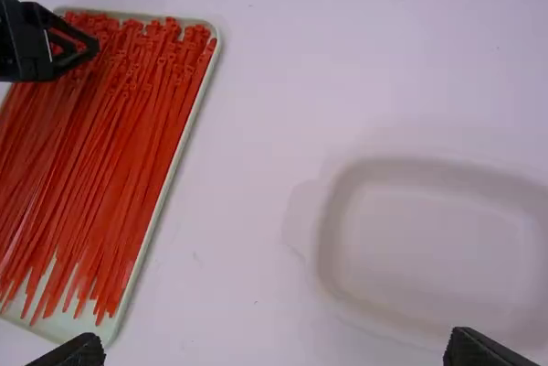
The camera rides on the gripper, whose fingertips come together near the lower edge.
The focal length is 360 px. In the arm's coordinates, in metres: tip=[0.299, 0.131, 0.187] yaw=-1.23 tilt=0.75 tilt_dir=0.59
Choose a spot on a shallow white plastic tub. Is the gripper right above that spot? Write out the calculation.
Shallow white plastic tub: pixel (437, 170)
Spot straight below the gripper: (334, 328)
Gap right in the picture ≈ 0.092 m
Gap up in the picture ≈ 0.125 m
Picture right, in the arm's axes = (cos(yaw), sin(yaw)) = (cos(-1.23), sin(-1.23)) = (0.334, -0.942)
Picture up, in the arm's axes = (-sin(yaw), cos(yaw)) = (0.942, 0.334)
Move = gap right × picture right + gap up × picture up = 0.092 × (0.334, -0.942) + 0.125 × (0.942, 0.334) = (0.148, -0.045) m
Target = tip + move = (0.299, 0.131) + (0.148, -0.045) = (0.447, 0.086) m
Length of the move = √(0.148² + (-0.045)²) = 0.155 m
Lined up (within 0.02 m)? 0.155 ≥ 0.02, so no
